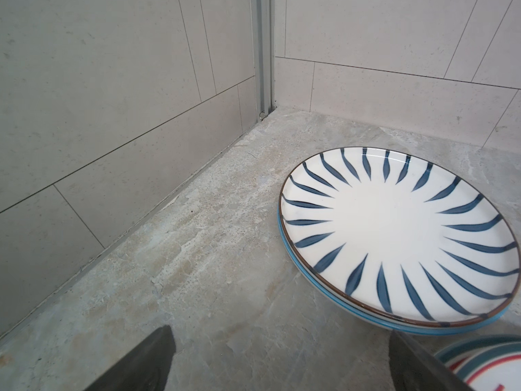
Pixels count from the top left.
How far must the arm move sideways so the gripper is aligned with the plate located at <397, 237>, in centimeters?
right: 10.7

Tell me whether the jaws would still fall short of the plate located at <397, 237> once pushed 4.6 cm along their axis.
Yes

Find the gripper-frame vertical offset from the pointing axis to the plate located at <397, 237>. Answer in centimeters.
down: 2.7

